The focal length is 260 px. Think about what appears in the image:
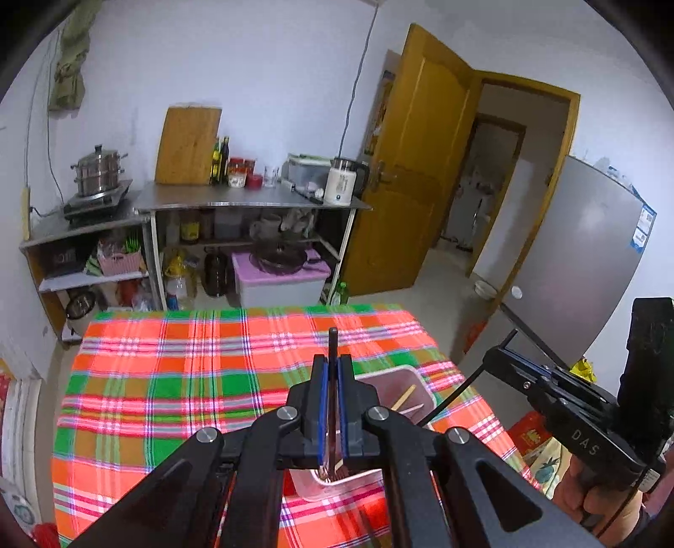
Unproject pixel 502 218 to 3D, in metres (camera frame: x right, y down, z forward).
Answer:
(1.892, -0.850, 2.373)

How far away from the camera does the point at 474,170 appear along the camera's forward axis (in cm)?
300.9

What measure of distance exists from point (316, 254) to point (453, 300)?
1.443 m

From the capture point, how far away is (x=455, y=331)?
1876 mm

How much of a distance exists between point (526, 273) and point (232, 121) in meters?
1.658

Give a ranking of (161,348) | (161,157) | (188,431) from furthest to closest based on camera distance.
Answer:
1. (161,157)
2. (161,348)
3. (188,431)

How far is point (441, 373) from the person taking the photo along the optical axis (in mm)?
468

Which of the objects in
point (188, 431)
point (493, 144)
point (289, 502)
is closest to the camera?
point (289, 502)

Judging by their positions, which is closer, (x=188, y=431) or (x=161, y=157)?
(x=188, y=431)

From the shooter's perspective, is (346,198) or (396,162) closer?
(346,198)

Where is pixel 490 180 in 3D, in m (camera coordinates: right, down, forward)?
(2.318, -1.693, 3.047)

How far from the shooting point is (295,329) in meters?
0.507

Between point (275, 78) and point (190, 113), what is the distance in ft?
1.684

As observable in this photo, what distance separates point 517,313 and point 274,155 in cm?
154.9

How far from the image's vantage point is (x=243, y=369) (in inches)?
15.37

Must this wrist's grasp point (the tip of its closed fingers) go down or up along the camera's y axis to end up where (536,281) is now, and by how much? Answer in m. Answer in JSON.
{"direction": "up", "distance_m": 0.092}

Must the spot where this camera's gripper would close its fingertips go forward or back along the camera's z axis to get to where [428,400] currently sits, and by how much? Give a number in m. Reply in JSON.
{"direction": "forward", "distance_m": 0.132}

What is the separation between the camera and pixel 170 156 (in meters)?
1.026

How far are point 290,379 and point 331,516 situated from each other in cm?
22.3

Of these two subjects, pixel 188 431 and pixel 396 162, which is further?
pixel 396 162

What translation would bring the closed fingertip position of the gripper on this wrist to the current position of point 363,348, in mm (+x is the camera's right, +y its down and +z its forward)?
(58, 70, 367)

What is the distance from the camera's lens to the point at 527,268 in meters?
0.892

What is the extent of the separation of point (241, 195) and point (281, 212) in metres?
0.423

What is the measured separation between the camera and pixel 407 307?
6.492ft

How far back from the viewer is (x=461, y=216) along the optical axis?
3.424 metres

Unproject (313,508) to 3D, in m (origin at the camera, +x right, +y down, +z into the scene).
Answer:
(-0.025, 0.263, 0.238)

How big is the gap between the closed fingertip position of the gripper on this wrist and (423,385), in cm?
18.9
